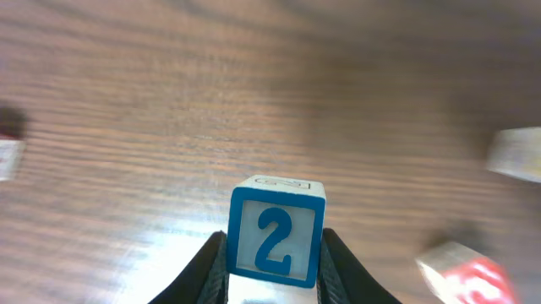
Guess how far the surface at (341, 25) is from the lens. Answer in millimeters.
193

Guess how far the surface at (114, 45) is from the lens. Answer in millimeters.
197

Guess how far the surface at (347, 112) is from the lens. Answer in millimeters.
193

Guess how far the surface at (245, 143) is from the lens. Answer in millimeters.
194

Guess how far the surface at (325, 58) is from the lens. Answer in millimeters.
193

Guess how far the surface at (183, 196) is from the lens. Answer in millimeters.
195

